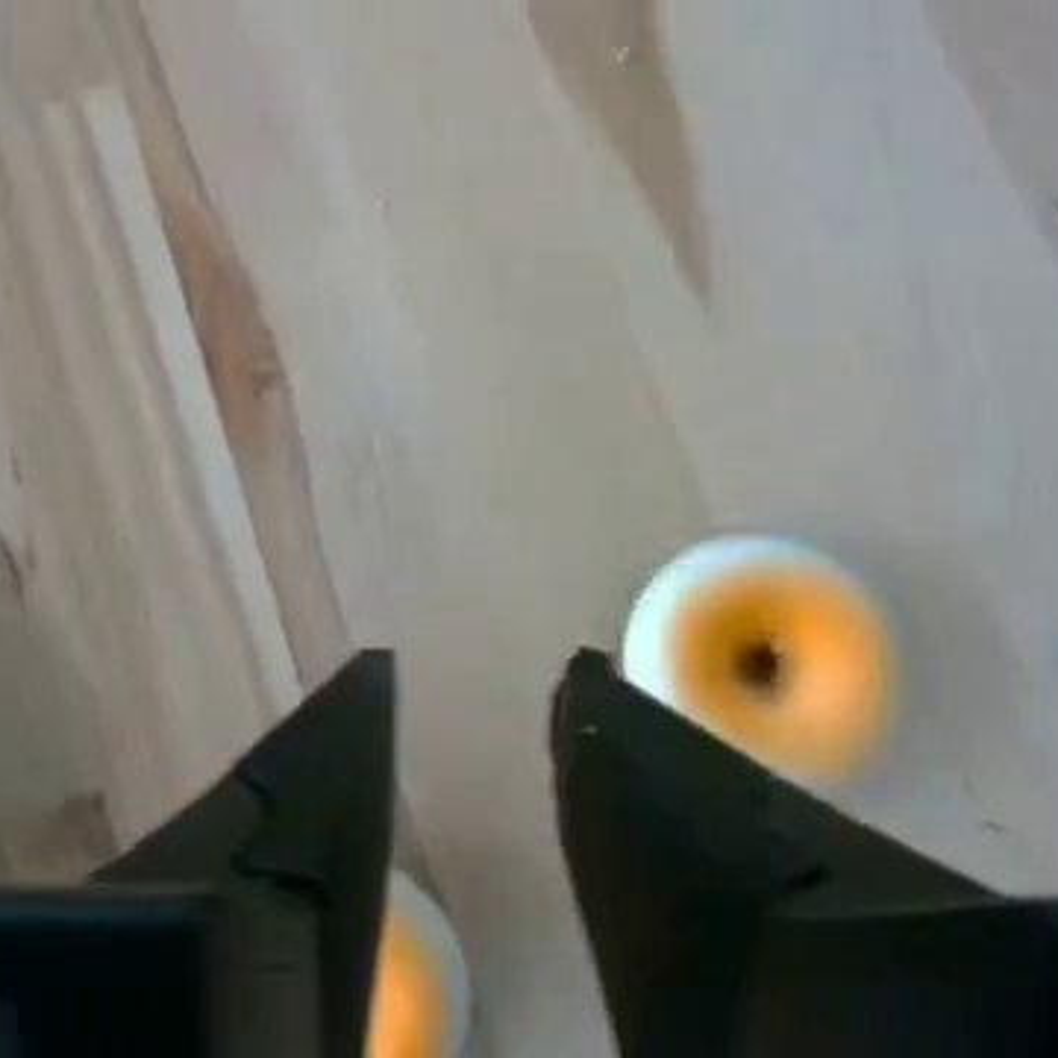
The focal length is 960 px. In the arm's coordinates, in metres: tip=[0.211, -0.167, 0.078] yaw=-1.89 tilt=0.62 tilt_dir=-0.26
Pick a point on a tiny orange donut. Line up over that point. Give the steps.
Tiny orange donut: pixel (412, 988)
Going straight down, the gripper lands at: (471, 743)
Offset right in the picture ≈ -0.011 m
Offset up in the picture ≈ -0.041 m
Picture right, in the arm's axes = (cos(yaw), sin(yaw)) = (cos(-1.89), sin(-1.89)) = (-0.314, -0.949)
Picture up, in the arm's axes = (-sin(yaw), cos(yaw)) = (0.949, -0.314)
Move = offset right * picture right + offset up * picture up = -0.011 * (-0.314, -0.949) + (-0.041) * (0.949, -0.314) = (-0.035, 0.023) m
Goal = tip + move = (0.211, -0.167) + (-0.035, 0.023) = (0.176, -0.144) m
Distance to move = sqrt((-0.035)^2 + 0.023^2) = 0.042 m
Lined up before moving (within 0.02 m)? 0.042 >= 0.02, so no
